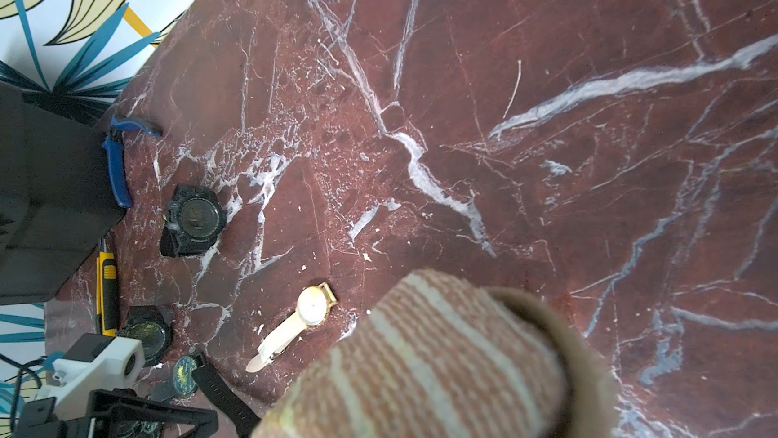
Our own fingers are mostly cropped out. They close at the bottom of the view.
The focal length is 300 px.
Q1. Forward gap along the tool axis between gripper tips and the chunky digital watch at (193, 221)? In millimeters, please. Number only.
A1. 229

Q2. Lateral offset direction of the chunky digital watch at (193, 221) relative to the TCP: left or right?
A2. left

